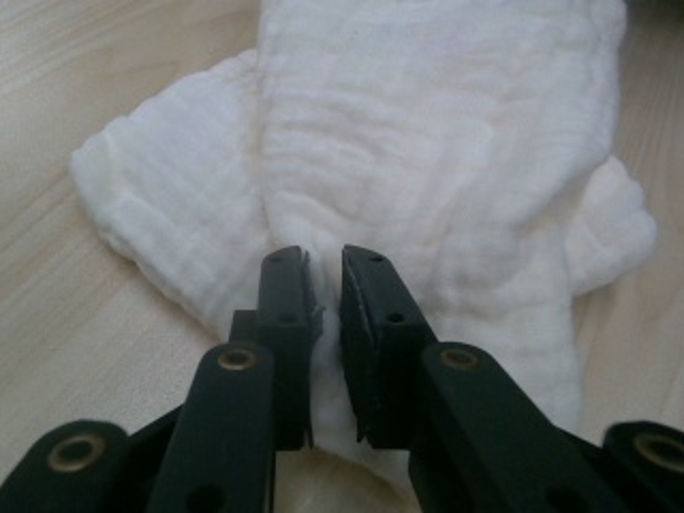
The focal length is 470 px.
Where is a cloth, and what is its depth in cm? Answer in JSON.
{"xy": [398, 133], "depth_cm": 11.3}
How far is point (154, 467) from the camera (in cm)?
6.2
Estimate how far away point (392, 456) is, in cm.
8.7
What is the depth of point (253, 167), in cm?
11.8
